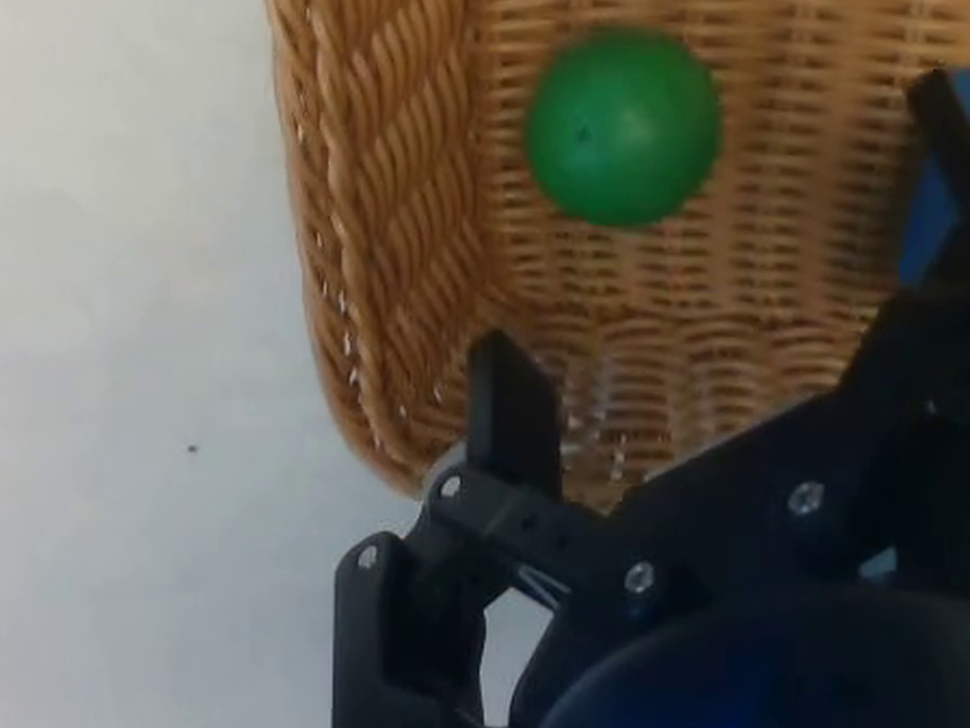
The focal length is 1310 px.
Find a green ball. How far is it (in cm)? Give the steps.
Location: (623, 126)
Opposite edges: (623, 29), (623, 225)
Size in pixels = 225 - 29 = 196 px
Physical size ≈ 4.4 cm
Depth = focal length · physical size / size in pixels = 1310 · 4.4 / 196 = 29.4 cm
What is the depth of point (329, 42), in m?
0.264
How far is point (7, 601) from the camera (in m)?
0.467
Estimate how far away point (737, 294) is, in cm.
34.4
